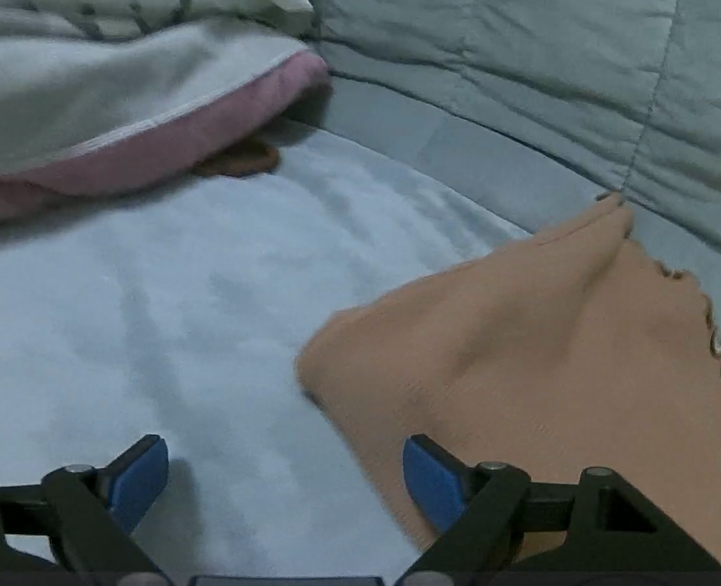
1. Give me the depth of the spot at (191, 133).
28.1 centimetres
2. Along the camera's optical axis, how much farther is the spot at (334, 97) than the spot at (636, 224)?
9.1 centimetres
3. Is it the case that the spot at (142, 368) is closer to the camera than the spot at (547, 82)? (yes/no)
yes
